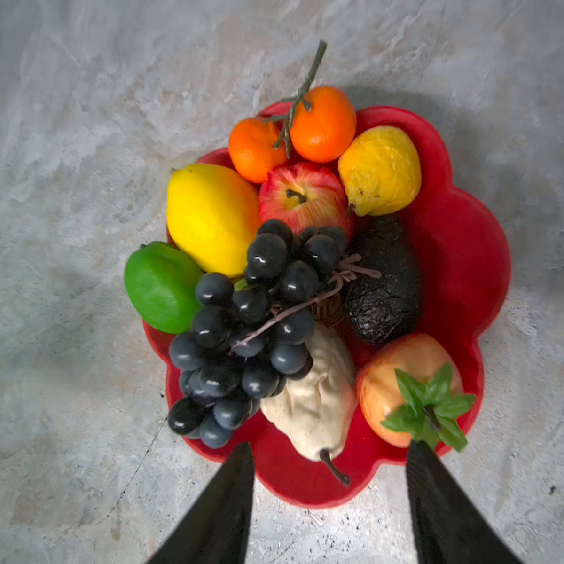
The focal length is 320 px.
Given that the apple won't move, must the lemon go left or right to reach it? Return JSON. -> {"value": "right"}
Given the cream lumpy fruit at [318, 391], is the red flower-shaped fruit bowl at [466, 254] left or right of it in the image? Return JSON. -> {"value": "right"}
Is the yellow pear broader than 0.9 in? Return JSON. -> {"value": true}
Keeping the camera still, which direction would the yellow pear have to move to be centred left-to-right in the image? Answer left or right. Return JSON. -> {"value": "left"}
